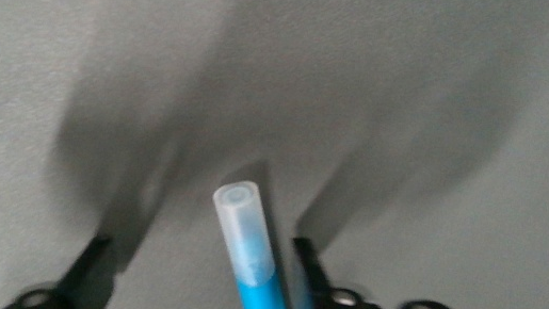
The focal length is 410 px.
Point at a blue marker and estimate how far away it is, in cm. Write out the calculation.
Pixel: (236, 199)
Opposite edges: (237, 279), (274, 270)
Apparent size = √((274 - 237)² + (279 - 270)²) = 38 px
Actual size ≈ 1.4 cm
Depth = focal length × actual size / apparent size = 410 × 1.4 / 38 = 15.1 cm
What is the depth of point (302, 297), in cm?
13.7
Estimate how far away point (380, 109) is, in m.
0.14
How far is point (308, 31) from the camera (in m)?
0.12
